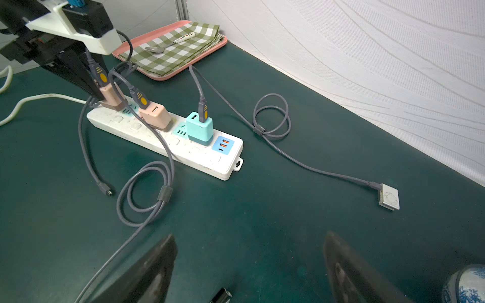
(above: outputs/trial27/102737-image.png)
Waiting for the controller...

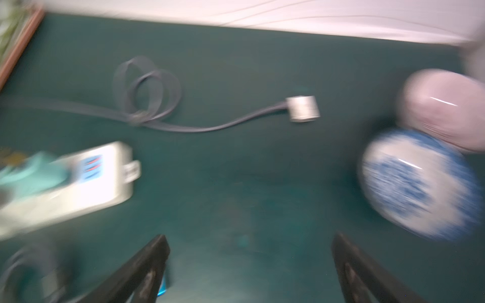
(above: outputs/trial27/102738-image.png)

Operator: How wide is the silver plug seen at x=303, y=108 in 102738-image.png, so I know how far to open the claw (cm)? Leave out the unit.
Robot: 5.5
